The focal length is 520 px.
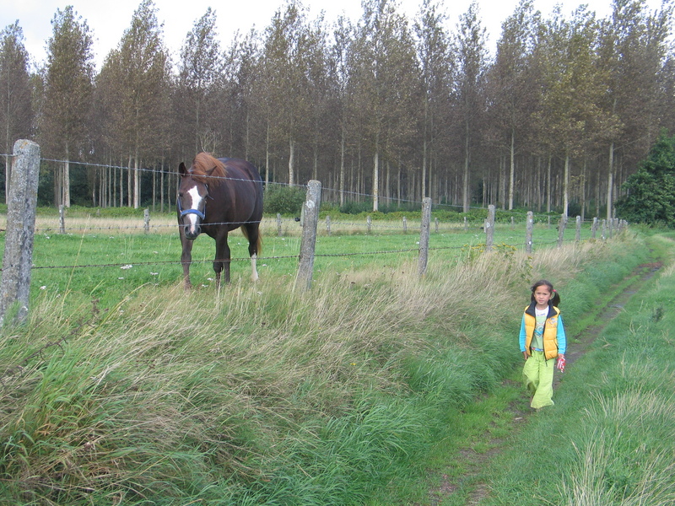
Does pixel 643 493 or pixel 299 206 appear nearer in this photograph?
pixel 643 493

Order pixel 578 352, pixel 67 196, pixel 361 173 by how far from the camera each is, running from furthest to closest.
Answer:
1. pixel 361 173
2. pixel 67 196
3. pixel 578 352

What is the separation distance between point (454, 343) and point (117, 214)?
27.5 m

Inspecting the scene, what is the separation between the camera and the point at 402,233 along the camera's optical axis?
29.9m

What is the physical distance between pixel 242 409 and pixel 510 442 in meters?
2.47

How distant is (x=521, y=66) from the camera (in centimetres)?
4359

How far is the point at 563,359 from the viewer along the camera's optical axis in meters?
5.27

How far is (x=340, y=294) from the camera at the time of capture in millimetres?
5457

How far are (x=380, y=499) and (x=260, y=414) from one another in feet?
3.24

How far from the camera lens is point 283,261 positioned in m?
10.9

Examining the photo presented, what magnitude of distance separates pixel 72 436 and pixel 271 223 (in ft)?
69.0

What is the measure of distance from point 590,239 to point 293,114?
25016 millimetres

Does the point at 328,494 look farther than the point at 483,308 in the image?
No

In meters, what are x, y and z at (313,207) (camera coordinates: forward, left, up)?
(5.42, 0.25, 0.47)

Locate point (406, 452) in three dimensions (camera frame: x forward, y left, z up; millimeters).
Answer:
(3883, -516, -1496)

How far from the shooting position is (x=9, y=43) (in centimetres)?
3725

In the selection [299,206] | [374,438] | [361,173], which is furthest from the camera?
[361,173]

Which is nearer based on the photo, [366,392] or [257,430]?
[257,430]

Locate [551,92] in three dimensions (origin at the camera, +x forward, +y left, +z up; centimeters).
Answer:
(3731, -1541, 1158)

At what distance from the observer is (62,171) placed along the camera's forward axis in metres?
42.0

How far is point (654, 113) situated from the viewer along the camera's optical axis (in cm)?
4250

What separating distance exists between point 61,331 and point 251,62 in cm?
4563

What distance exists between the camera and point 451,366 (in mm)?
5344
